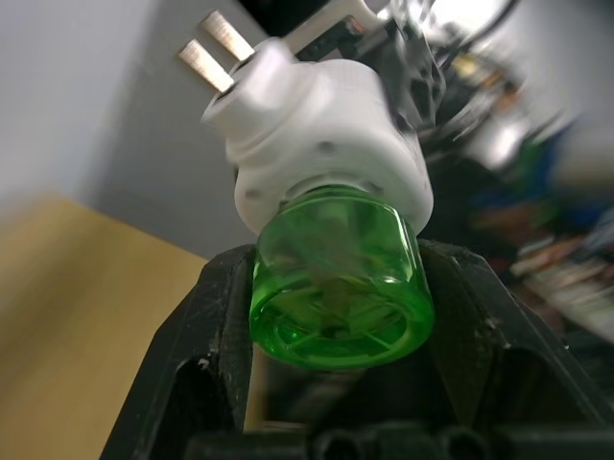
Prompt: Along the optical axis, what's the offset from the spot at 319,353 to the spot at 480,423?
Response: Around -2.4 cm, I think.

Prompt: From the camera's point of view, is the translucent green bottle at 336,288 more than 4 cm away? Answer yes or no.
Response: Yes.

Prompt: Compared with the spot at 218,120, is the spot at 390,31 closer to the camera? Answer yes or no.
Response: No.

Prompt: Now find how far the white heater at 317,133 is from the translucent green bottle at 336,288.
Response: 3.9 cm

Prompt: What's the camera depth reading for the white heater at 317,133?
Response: The depth is 9.4 cm.

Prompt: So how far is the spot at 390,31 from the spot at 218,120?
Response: That's roughly 7.4 cm.

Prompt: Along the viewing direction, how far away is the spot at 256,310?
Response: It's roughly 8.2 cm from the lens.

